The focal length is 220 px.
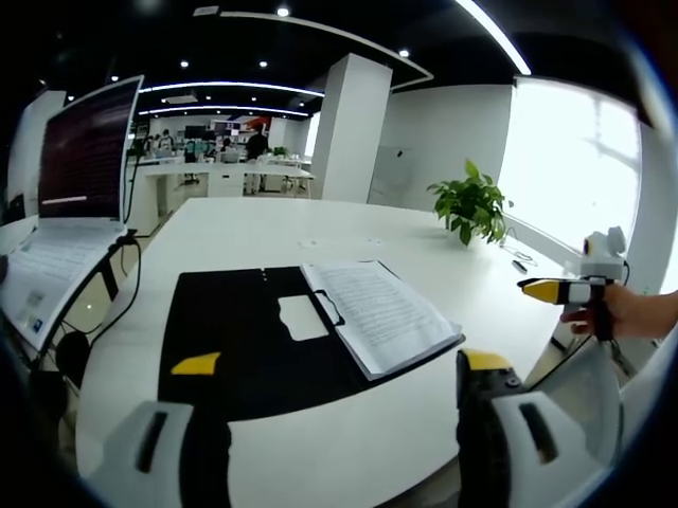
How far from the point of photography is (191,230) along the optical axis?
22.68 inches

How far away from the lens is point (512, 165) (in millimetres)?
1795

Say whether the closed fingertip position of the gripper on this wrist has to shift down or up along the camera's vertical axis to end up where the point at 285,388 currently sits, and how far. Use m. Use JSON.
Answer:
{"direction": "down", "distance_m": 0.103}

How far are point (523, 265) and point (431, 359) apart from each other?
38.99 inches

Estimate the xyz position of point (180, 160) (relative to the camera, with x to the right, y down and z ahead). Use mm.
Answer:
(-3645, -2130, 3760)

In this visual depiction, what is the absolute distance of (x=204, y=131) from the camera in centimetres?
394.8

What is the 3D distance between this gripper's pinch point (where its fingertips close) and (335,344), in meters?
0.209

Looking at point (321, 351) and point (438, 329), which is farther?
point (438, 329)

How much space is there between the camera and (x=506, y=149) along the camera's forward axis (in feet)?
5.946

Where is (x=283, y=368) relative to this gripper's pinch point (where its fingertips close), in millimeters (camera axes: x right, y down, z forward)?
(-78, 89, 138)

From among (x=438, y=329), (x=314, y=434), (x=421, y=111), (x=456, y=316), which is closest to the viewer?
(x=314, y=434)

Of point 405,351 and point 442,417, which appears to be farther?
point 405,351

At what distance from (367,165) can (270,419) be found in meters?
3.180

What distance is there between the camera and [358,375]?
266mm

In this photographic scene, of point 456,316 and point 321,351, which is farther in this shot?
point 456,316

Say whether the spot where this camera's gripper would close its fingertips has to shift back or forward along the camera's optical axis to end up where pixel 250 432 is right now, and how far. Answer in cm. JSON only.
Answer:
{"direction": "forward", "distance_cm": 4.8}

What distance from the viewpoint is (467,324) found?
15.57 inches

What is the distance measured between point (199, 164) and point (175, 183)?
29.19 inches

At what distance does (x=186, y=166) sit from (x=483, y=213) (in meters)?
3.017

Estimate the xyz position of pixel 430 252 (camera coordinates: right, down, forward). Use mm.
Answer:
(317, -6, 748)

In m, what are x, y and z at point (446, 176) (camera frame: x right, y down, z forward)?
(1.398, -1.036, 2.602)

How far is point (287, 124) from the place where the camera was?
596.4 centimetres

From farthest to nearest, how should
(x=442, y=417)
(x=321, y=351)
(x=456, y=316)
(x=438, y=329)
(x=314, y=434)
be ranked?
(x=456, y=316) → (x=438, y=329) → (x=321, y=351) → (x=442, y=417) → (x=314, y=434)

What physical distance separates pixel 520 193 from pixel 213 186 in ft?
10.749

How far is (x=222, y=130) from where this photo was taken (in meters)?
3.826

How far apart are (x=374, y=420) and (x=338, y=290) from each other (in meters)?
0.257

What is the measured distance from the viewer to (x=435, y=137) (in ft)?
8.827
